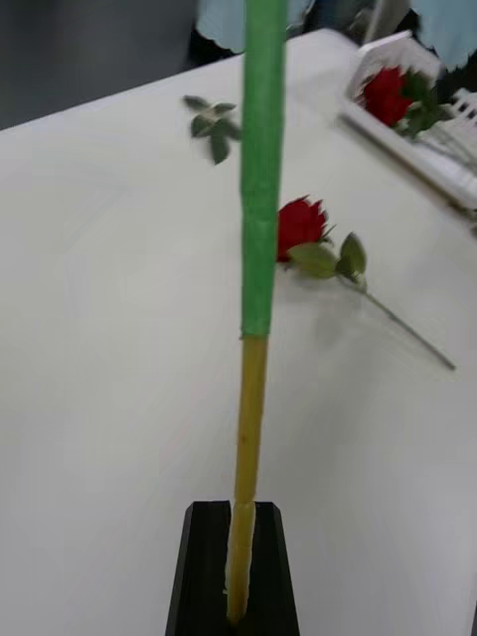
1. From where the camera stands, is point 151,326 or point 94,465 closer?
point 94,465
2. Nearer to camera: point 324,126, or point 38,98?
point 324,126
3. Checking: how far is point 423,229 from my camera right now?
67.9 centimetres
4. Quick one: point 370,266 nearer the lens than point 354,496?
no
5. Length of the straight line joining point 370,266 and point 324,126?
34.9 centimetres
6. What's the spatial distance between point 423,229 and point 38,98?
185.3 centimetres
